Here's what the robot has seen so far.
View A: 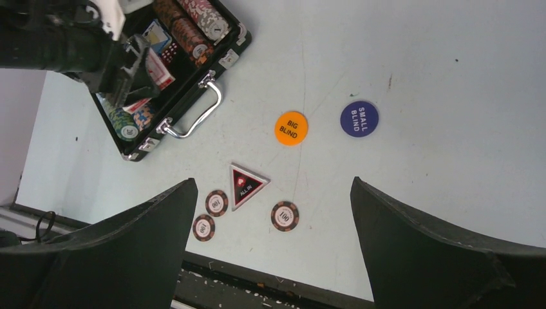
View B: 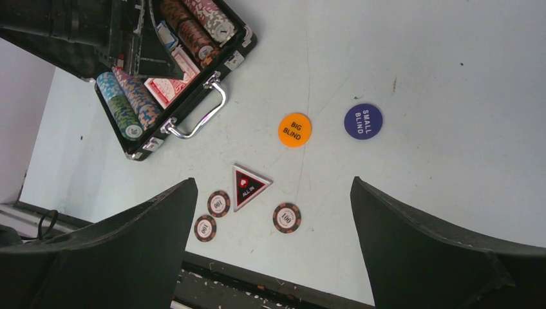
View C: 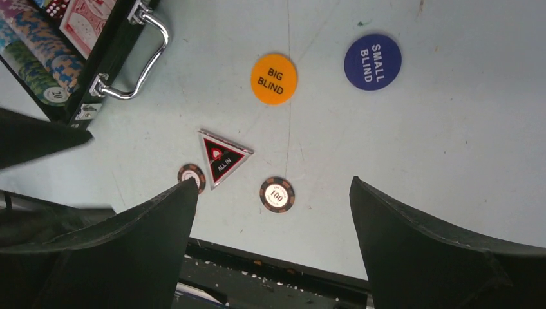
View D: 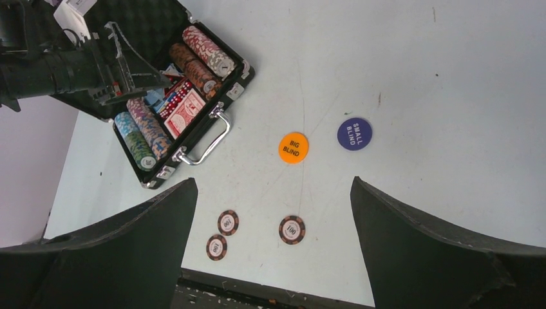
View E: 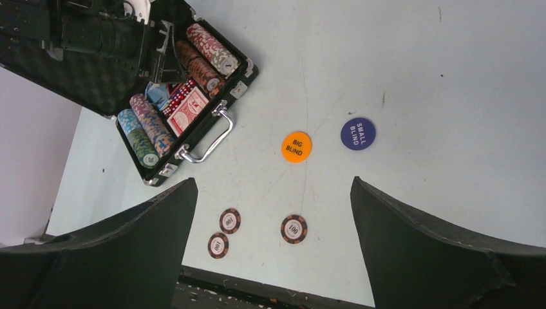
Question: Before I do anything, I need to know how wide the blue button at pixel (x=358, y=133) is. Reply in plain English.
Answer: The physical width of the blue button at pixel (x=358, y=133) comes out to 4.7 cm.

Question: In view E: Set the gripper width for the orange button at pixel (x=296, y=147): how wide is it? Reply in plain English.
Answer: The width across the orange button at pixel (x=296, y=147) works out to 4.8 cm.

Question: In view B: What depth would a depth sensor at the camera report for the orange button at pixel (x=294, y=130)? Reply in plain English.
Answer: The depth at the orange button at pixel (x=294, y=130) is 39.2 cm.

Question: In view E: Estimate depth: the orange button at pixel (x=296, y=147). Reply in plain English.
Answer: From the lens, the orange button at pixel (x=296, y=147) is about 42.7 cm away.

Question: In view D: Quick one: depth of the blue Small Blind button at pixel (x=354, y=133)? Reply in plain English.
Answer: The range from the camera to the blue Small Blind button at pixel (x=354, y=133) is 39.0 cm.

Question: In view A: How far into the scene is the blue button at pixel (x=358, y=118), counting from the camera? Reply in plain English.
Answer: Looking through the camera, the blue button at pixel (x=358, y=118) is about 35.6 cm away.

